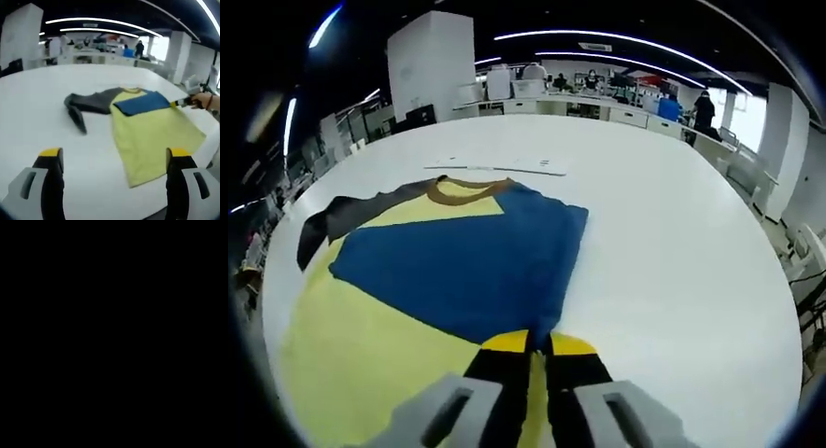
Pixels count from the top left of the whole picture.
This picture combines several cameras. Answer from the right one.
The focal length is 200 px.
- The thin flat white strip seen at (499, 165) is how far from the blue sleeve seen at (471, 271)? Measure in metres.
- 0.232 metres
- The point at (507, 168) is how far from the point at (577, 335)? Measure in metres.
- 0.276 metres
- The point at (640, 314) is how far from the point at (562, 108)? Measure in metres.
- 4.345 metres
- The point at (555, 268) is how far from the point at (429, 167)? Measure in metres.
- 0.363 metres
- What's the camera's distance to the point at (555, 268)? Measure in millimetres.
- 150 millimetres
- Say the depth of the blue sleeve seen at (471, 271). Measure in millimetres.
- 151 millimetres
